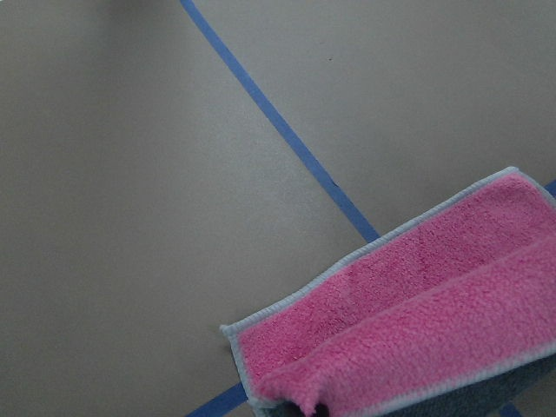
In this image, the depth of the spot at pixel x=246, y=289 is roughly 24.8 cm.
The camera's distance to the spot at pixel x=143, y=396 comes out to 22.0 cm.
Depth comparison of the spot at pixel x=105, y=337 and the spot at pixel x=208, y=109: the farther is the spot at pixel x=208, y=109.
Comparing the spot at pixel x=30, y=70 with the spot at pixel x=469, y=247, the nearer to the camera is the spot at pixel x=469, y=247.
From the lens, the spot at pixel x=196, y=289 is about 24.8 cm away.
